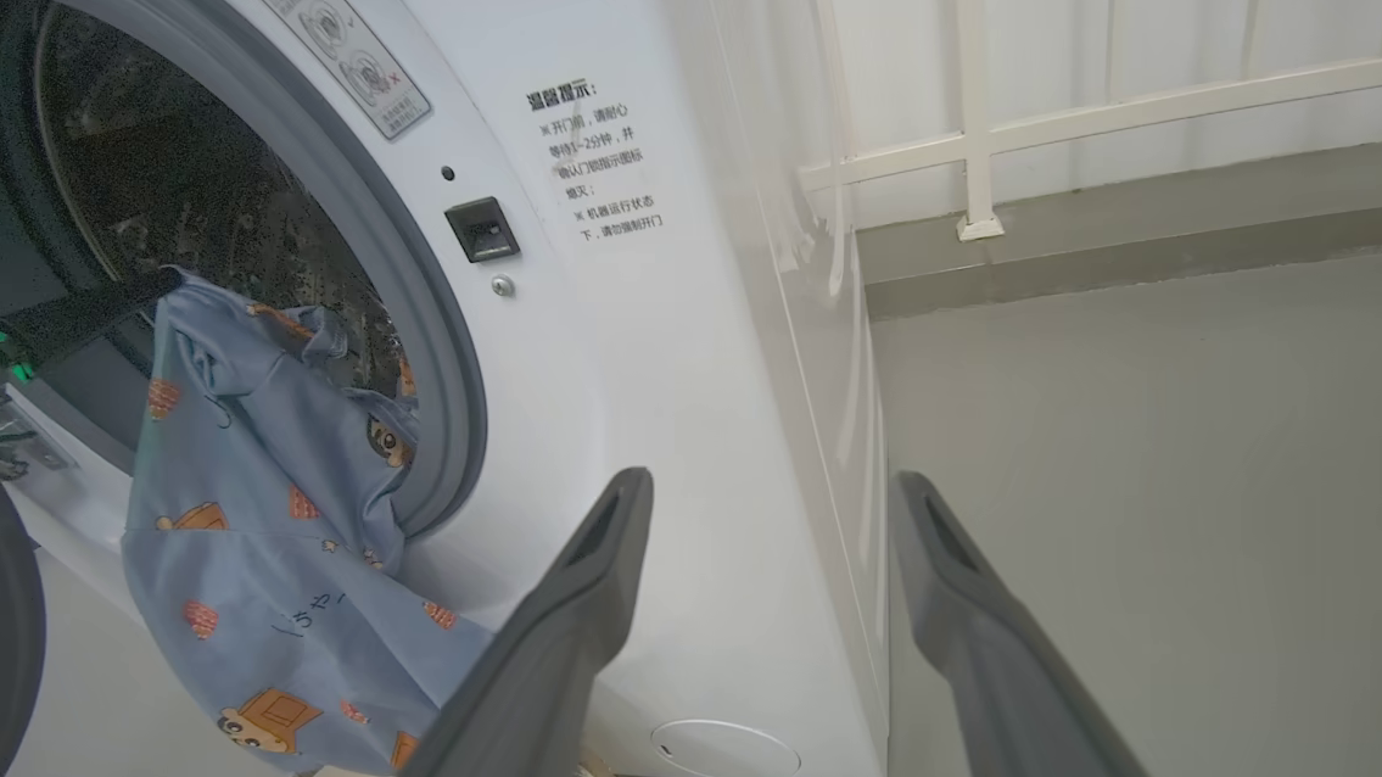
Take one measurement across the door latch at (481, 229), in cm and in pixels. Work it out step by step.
True size ≈ 1.9 cm
Endpoints: (469, 202), (494, 259)
Apparent size = sqrt((494 - 469)^2 + (259 - 202)^2) = 62 px
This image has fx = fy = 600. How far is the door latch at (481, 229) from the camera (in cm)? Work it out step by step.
Distance = focal length * true size / apparent size = 600 * 1.9 / 62 = 18.4 cm
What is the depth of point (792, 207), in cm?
24.2
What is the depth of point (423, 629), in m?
0.312
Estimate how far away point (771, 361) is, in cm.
19.4
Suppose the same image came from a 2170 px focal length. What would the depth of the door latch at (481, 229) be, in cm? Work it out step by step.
Distance = focal length * true size / apparent size = 2170 * 1.9 / 62 = 66.5 cm
